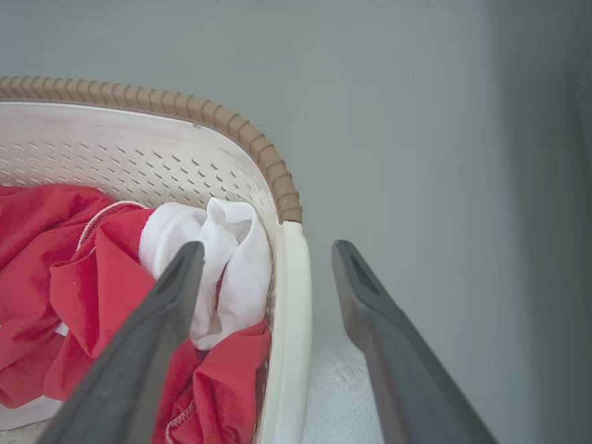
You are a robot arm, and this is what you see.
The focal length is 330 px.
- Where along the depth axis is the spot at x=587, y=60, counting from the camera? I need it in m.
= 0.269
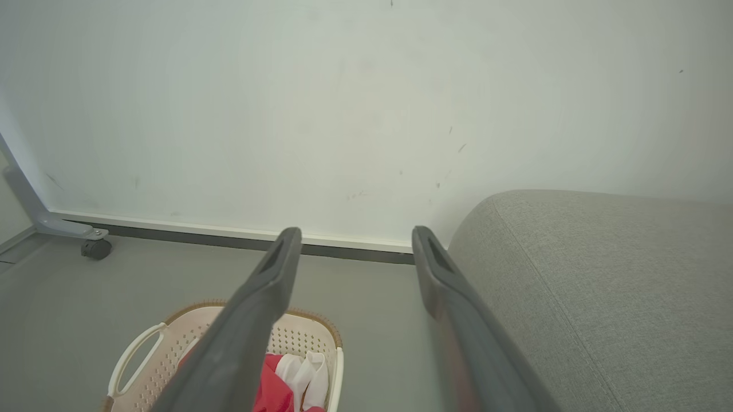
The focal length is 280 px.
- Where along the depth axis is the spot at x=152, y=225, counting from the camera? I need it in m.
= 0.755
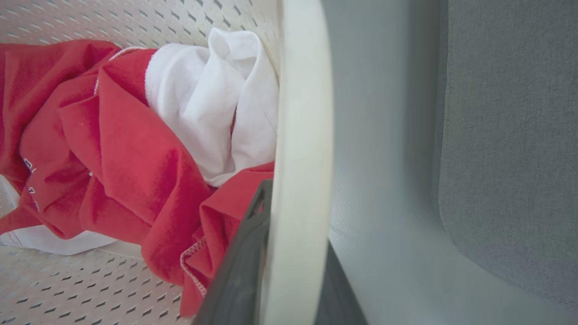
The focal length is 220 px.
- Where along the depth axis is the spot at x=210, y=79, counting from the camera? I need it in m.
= 0.136
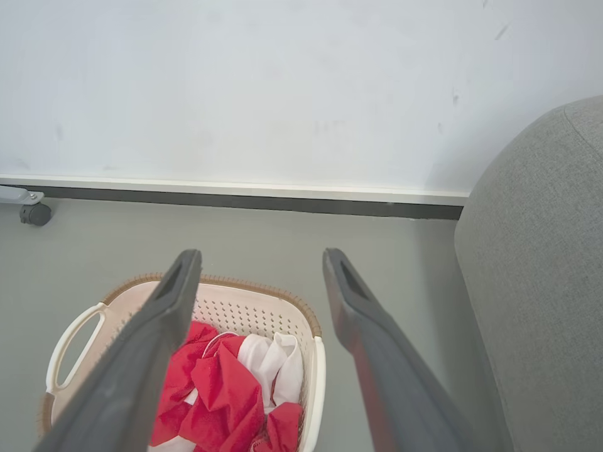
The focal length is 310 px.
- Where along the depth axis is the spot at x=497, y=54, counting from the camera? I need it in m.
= 0.455
